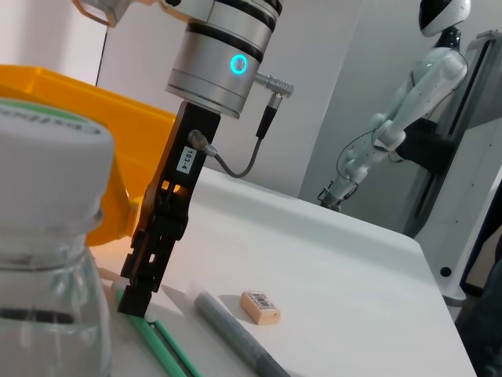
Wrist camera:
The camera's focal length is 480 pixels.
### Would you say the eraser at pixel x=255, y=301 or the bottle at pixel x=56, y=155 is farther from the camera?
The eraser

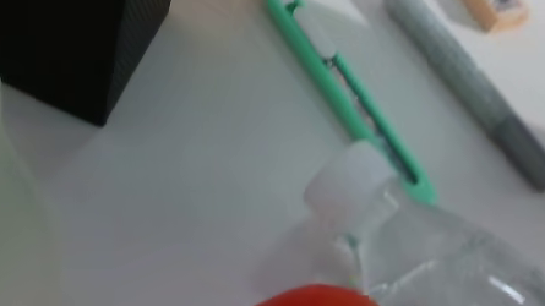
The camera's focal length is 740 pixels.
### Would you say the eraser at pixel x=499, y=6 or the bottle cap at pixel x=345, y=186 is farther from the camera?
The eraser

